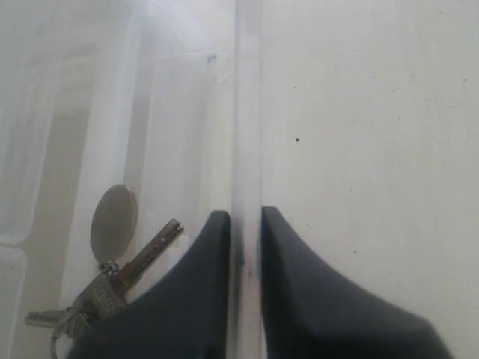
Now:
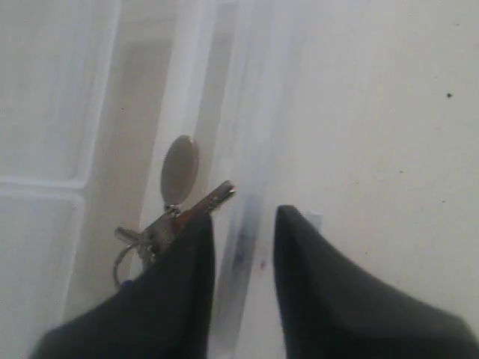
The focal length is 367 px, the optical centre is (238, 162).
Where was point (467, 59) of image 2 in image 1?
[291, 106]
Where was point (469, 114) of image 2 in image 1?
[299, 146]
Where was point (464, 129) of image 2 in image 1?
[298, 157]
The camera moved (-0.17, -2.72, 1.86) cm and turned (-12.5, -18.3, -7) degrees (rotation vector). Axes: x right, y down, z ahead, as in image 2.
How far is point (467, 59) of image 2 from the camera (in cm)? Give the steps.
Same point in image 1: (291, 106)
Lens distortion: small
With the camera's turn undone = (291, 106) rotated by (12.5, 18.3, 7) degrees = (443, 24)
Disparity in y = 24 - 59 = -35 px
Pixels from centre = 24 - 162 = -138 px
Depth = (focal length * move down - pixels from centre * move ahead) / disparity = (367 * (-2.72) - (-138) * 1.86) / (-35) = (-998.24 - (-256.68)) / (-35) = -741.56 / (-35) = 21.2 cm
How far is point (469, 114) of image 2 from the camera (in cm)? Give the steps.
Same point in image 1: (299, 146)
Lens distortion: small
With the camera's turn undone = (299, 146) rotated by (12.5, 18.3, 7) degrees = (443, 73)
Disparity in y = 73 - 114 = -41 px
Pixels from centre = 73 - 162 = -89 px
Depth = (focal length * move down - pixels from centre * move ahead) / disparity = (367 * (-2.72) - (-89) * 1.86) / (-41) = (-998.24 - (-165.54)) / (-41) = -832.7 / (-41) = 20.3 cm
